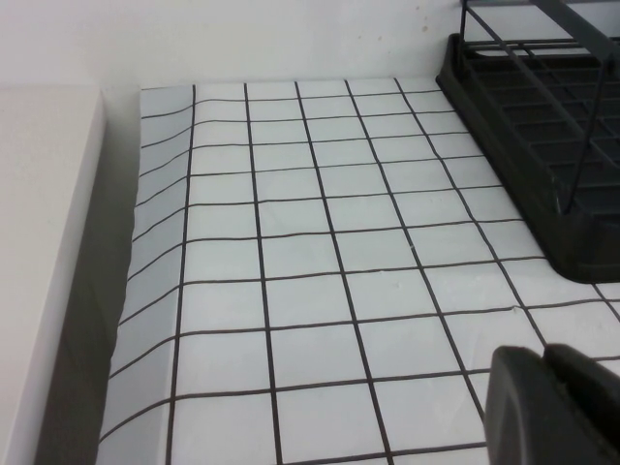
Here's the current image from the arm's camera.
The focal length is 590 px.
- camera-to-rack near column 542, row 127 distance: 0.472 metres
- depth offset pixel column 164, row 64 relative to pixel column 248, row 308: 0.201 metres
- depth of the white block near column 39, row 243: 0.364 metres
- the rack near column 542, row 127 / pixel column 189, row 176 distance: 0.279 metres
- pixel column 475, row 221 minus pixel column 557, row 369 depth: 0.285 metres
- pixel column 189, row 176 camera distance: 0.424 metres
- pixel column 355, row 304 vs pixel column 185, row 37 nearer camera: pixel column 355, row 304
